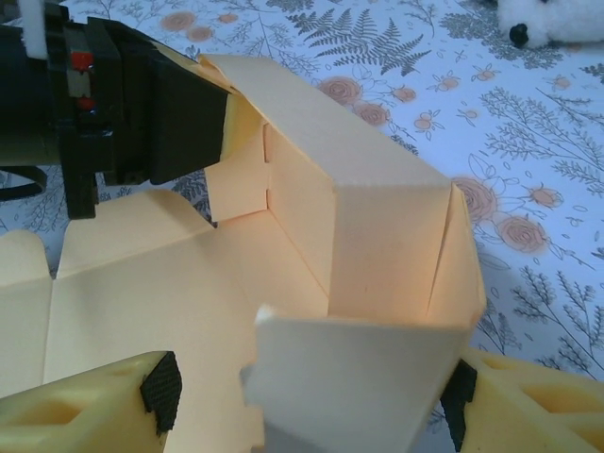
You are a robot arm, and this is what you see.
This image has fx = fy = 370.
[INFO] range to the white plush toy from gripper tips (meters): 0.370
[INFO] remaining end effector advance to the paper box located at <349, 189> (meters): 0.024
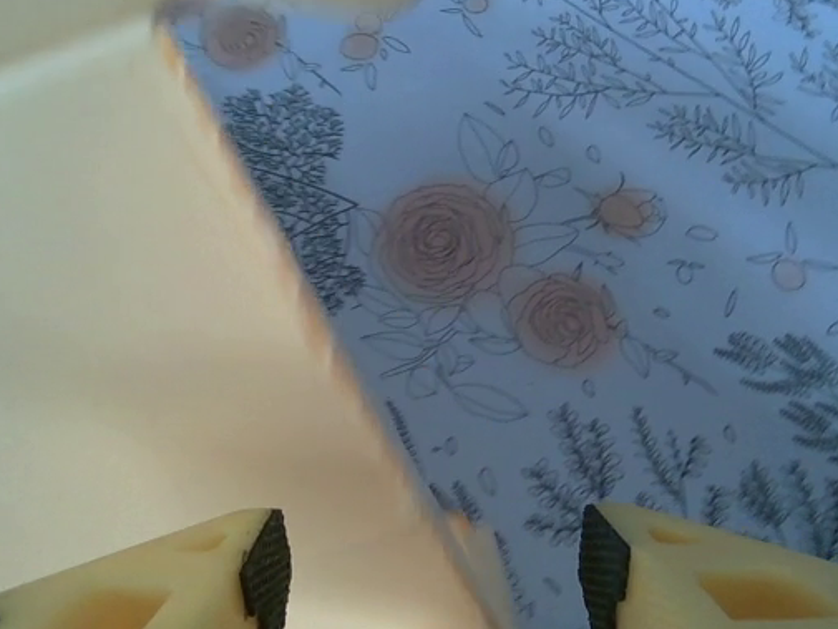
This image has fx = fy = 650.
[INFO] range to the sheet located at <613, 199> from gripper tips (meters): 0.129
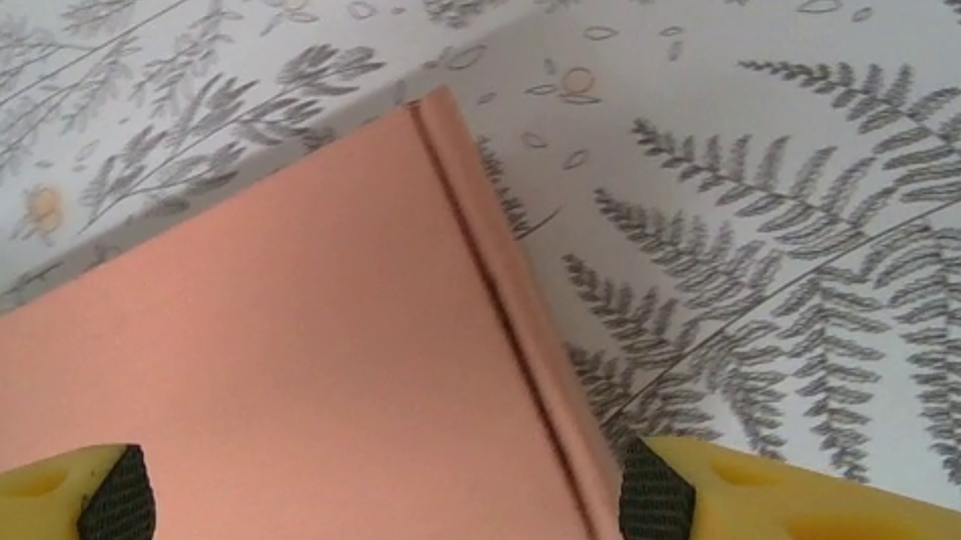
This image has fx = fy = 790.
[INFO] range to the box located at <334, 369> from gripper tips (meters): 0.068
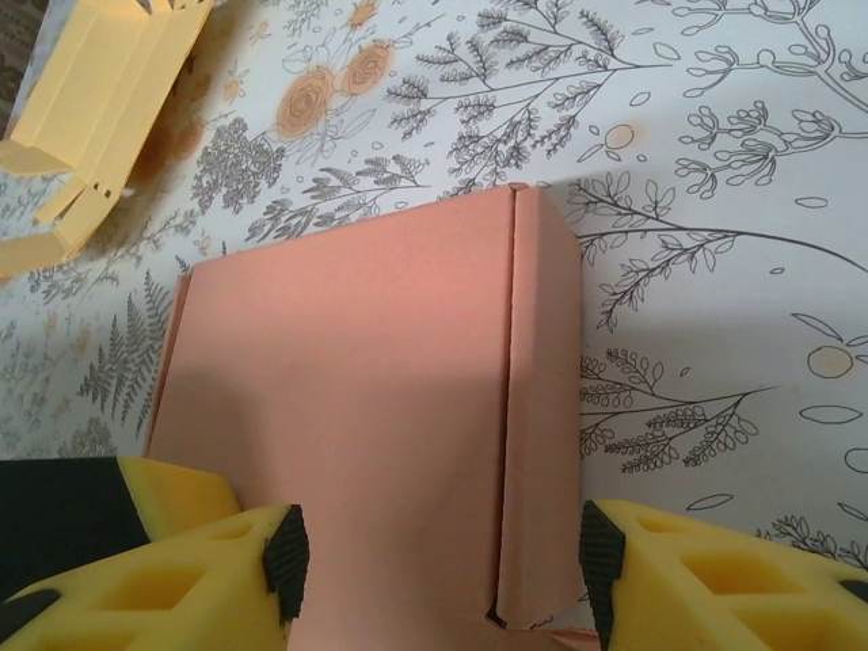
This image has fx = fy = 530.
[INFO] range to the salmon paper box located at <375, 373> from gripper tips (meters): 0.058
